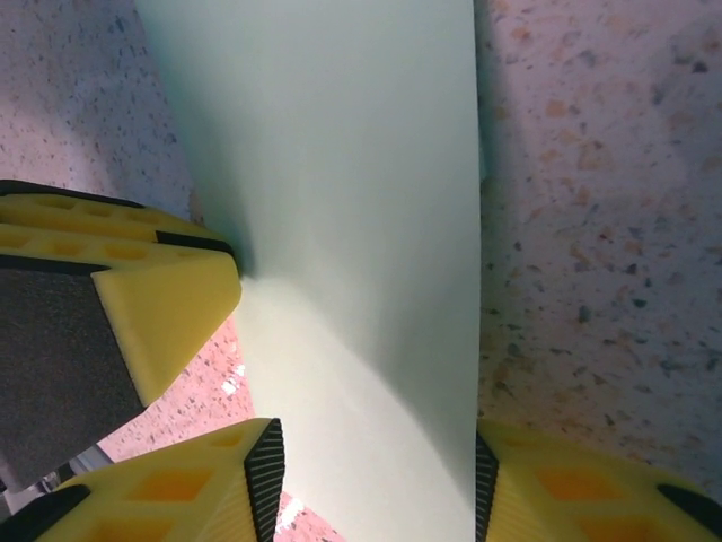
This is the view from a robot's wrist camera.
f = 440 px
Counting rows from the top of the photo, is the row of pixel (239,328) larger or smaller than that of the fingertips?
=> The row number is smaller for pixel (239,328).
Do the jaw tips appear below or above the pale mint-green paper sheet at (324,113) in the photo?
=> In the photo, the jaw tips are below the pale mint-green paper sheet at (324,113).
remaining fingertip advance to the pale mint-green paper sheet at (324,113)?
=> 37 mm along the approach axis.
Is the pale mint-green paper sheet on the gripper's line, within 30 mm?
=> no
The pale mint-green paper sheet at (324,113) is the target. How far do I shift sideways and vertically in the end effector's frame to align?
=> Move 10 mm left and 61 mm up.
